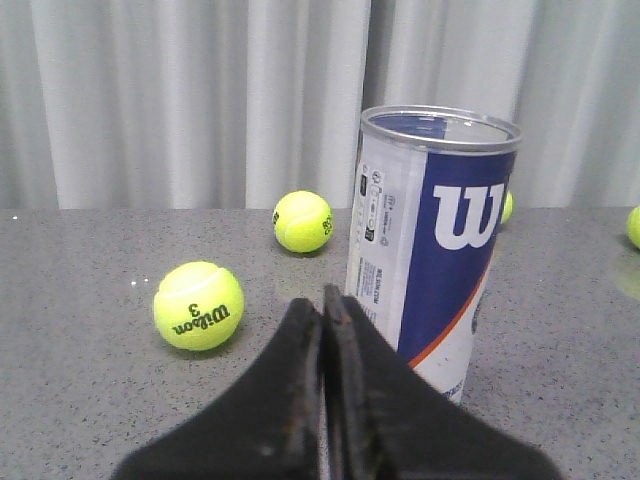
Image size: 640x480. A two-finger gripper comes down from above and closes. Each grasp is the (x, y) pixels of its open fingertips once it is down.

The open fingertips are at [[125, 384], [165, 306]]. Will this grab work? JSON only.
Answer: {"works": false, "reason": "finger_hits_object"}

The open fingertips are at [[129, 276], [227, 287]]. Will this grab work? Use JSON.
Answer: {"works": false, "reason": "slips"}

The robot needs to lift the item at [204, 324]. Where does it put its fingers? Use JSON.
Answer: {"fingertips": [[144, 308], [252, 306]]}

